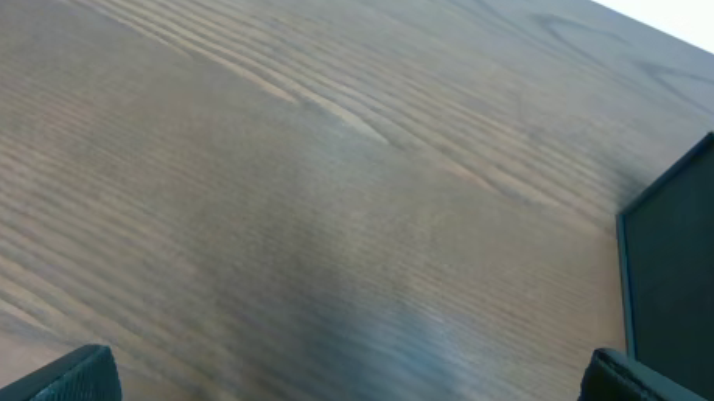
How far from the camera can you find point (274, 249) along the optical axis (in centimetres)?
24.8

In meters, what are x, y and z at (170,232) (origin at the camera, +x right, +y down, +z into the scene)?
(-0.089, 0.015, 0.237)

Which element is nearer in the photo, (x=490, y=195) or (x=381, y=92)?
(x=490, y=195)

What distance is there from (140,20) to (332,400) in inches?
10.32

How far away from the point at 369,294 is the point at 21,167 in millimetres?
178

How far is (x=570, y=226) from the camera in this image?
1.046ft

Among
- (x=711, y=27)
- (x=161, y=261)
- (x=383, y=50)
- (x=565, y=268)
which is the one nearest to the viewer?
(x=161, y=261)

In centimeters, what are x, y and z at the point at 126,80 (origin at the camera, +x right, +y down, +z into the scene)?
(-13.3, -7.0, 28.7)

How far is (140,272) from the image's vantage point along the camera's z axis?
22.2cm

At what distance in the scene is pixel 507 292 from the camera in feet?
0.90

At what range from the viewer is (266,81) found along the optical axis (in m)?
0.32

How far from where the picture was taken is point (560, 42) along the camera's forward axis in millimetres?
466

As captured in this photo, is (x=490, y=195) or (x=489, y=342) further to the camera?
(x=490, y=195)

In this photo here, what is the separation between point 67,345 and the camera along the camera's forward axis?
0.20m

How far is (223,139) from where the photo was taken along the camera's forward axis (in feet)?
0.92

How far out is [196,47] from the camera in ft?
1.05

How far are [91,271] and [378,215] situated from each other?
144 millimetres

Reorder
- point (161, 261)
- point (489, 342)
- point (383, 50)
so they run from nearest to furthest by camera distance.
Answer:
point (161, 261), point (489, 342), point (383, 50)

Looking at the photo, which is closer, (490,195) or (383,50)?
(490,195)

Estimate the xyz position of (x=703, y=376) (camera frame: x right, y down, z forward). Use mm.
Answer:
(146, 75, 215)

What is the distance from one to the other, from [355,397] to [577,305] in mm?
142

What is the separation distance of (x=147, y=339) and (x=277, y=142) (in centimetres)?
13.2
